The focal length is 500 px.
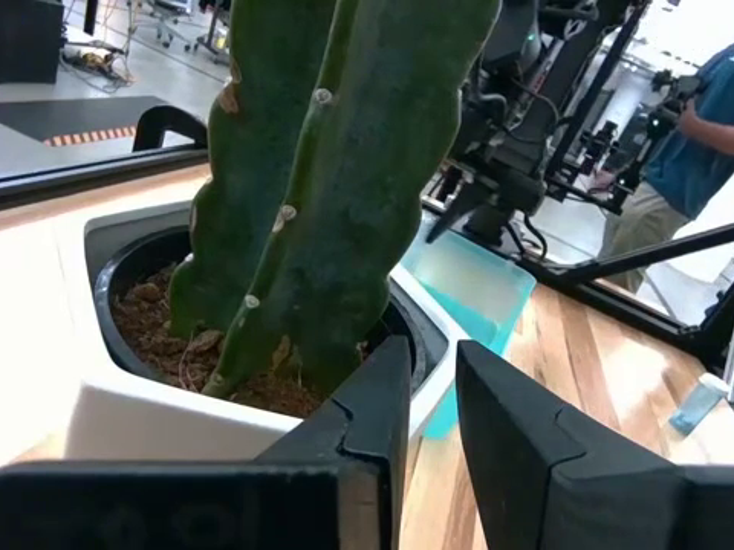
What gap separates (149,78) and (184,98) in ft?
1.247

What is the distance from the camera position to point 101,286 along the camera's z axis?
15.5 centimetres

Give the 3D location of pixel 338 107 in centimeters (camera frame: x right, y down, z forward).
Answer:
(-0.7, -4.2, 12.6)

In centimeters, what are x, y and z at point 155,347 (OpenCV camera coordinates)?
(-6.8, 2.3, 16.2)

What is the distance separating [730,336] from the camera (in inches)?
26.34

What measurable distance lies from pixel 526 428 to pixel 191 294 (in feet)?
0.416

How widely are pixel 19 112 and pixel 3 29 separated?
0.536 m

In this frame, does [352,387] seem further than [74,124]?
No

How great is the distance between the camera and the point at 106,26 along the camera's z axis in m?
4.160

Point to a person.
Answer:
(733,92)

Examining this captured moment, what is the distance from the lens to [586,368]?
547 mm

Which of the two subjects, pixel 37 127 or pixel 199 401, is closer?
pixel 199 401

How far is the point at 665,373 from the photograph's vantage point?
61.5cm

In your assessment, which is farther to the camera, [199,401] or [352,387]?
[199,401]

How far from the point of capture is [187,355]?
16.2 centimetres

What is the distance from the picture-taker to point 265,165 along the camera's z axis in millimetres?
147

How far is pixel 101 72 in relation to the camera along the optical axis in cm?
358.2
